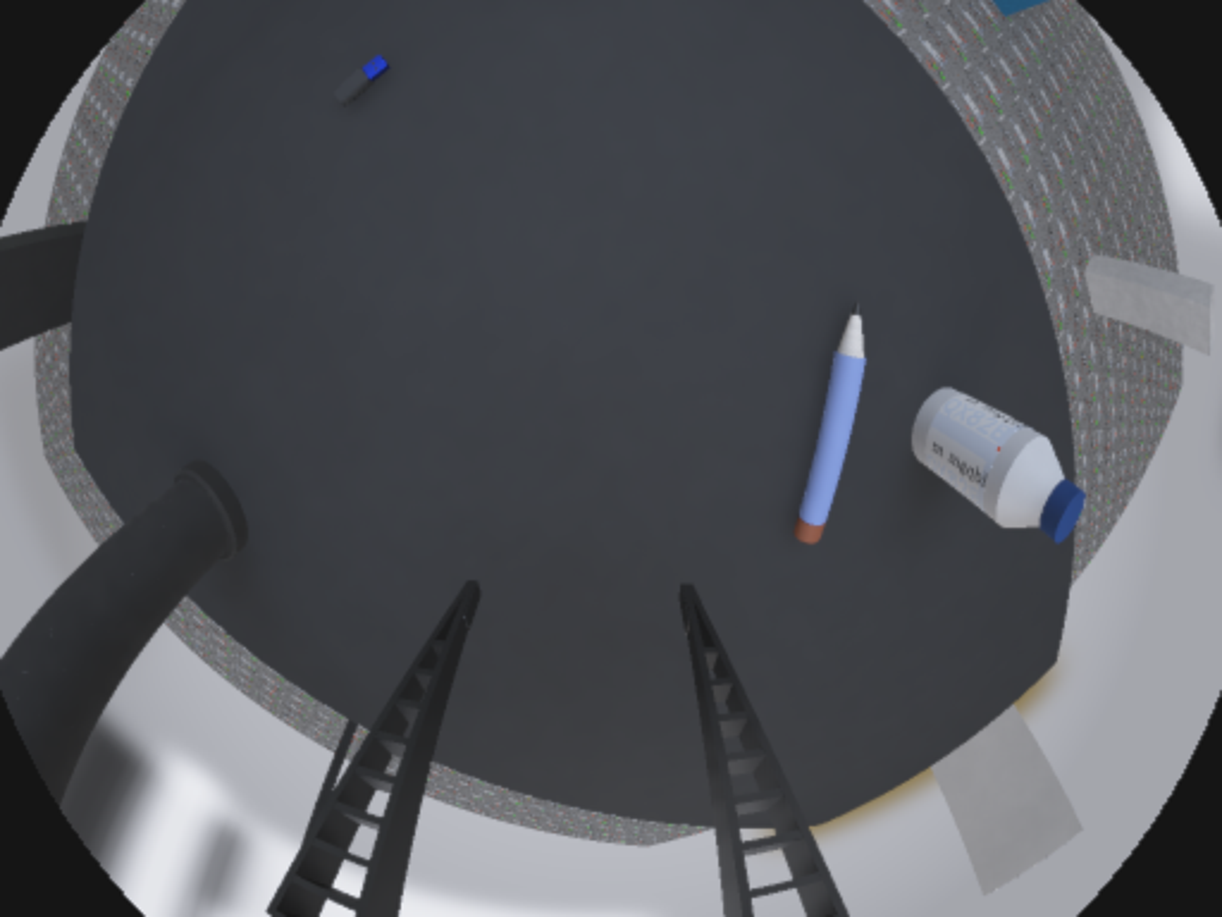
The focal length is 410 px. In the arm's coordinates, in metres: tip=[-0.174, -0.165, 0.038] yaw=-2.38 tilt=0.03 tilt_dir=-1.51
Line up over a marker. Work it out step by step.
Marker: at (834, 431)
Spot straight below the gripper: (588, 440)
Error right in the picture ≈ 0.132 m
Error up in the picture ≈ 0.012 m
Picture right, in the arm's axes = (cos(yaw), sin(yaw)) = (cos(-2.38), sin(-2.38)) = (-0.724, -0.690)
Picture up, in the arm's axes = (-sin(yaw), cos(yaw)) = (0.690, -0.724)
Move = error right × picture right + error up × picture up = 0.132 × (-0.724, -0.690) + 0.012 × (0.690, -0.724) = (-0.087, -0.100) m
New position = tip + move = (-0.174, -0.165) + (-0.087, -0.100) = (-0.261, -0.265) m
Length of the move = √((-0.087)² + (-0.100)²) = 0.133 m
Lined up before the move (within 0.02 m)? 0.133 ≥ 0.02, so no
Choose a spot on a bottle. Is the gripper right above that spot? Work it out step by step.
Bottle: at (996, 464)
Spot straight below the gripper: (588, 440)
Error right in the picture ≈ 0.210 m
Error up in the picture ≈ 0.018 m (measured in the arm's xy plane; from this camera angle, the point appears below the landing spot)
Picture right, in the arm's axes = (cos(yaw), sin(yaw)) = (cos(-2.38), sin(-2.38)) = (-0.724, -0.690)
Picture up, in the arm's axes = (-sin(yaw), cos(yaw)) = (0.690, -0.724)
Move = error right × picture right + error up × picture up = 0.210 × (-0.724, -0.690) + 0.018 × (0.690, -0.724) = (-0.140, -0.158) m
New position = tip + move = (-0.174, -0.165) + (-0.140, -0.158) = (-0.314, -0.323) m
Length of the move = √((-0.140)² + (-0.158)²) = 0.211 m
Lined up (within 0.02 m)? 0.211 ≥ 0.02, so no
